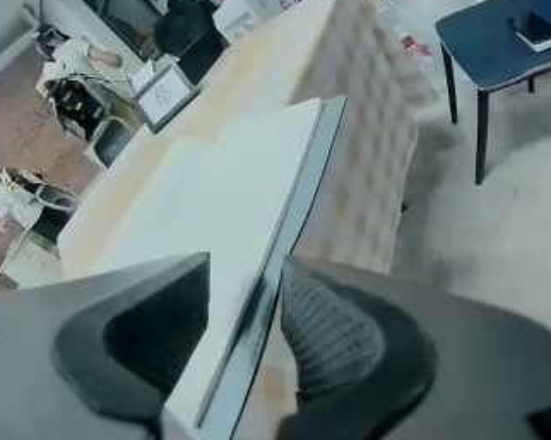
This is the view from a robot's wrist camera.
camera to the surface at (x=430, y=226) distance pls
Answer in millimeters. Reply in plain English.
866 millimetres.
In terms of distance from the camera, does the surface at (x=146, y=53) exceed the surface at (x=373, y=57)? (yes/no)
yes
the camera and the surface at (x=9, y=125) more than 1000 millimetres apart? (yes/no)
yes
